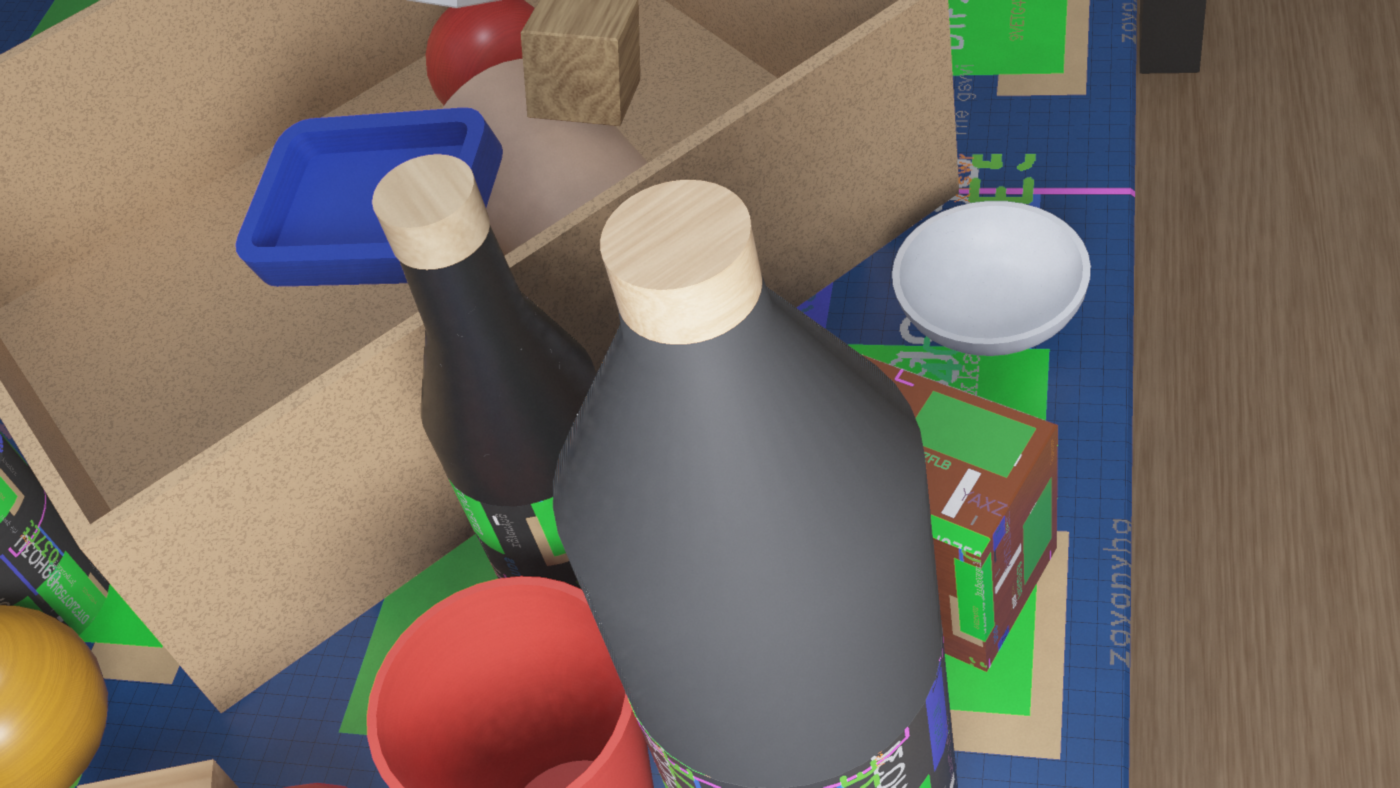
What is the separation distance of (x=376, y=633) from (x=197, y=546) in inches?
3.78

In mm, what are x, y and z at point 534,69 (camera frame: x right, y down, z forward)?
(-70, -138, 668)

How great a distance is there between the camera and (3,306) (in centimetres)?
79.9

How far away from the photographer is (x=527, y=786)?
0.58m

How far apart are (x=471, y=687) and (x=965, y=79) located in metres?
0.42

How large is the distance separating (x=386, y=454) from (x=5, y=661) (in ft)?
0.51

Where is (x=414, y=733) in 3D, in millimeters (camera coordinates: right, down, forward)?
(-93, 111, 514)

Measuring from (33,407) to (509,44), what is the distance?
280 mm

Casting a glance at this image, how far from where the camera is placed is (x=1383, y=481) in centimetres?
150.3

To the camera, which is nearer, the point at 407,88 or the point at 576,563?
the point at 576,563

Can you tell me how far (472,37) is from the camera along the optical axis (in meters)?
0.77

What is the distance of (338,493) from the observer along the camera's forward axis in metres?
0.60

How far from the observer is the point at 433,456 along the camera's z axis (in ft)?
2.03

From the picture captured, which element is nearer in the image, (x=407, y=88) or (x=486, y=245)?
(x=486, y=245)

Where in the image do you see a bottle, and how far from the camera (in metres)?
[485, 366], 0.484 metres

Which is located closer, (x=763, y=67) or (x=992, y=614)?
(x=992, y=614)

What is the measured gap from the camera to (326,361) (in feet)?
2.41

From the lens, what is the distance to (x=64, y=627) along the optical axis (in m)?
0.60
